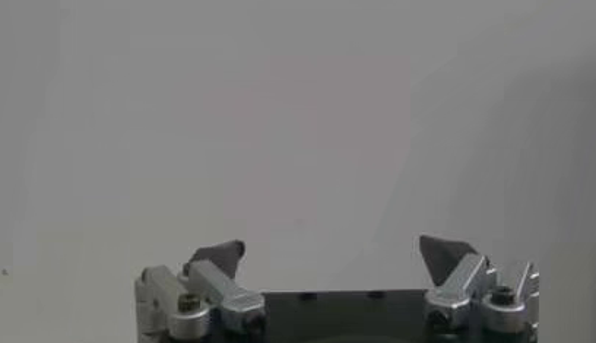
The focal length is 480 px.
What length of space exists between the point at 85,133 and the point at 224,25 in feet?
0.648

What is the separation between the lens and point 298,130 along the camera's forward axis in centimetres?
55.6

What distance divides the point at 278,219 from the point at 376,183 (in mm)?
121

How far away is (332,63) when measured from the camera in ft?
1.825

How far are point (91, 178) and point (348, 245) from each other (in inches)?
11.80

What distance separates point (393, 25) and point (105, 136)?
355mm

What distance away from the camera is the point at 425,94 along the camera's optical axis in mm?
563

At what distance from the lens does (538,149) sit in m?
0.573

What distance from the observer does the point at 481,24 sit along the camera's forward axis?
0.565m

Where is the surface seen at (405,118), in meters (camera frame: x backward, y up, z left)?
(-0.563, 0.063, -0.128)

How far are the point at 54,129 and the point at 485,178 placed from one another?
1.642ft

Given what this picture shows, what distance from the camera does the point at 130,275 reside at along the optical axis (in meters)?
0.551

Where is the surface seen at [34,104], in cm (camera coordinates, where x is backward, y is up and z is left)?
(-54.4, 7.5, 29.3)

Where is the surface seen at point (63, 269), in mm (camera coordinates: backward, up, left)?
(-548, -107, 258)

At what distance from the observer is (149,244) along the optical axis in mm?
551

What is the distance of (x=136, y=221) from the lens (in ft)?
1.806

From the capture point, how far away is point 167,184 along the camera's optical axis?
1.808 ft

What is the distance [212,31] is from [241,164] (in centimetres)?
15.6
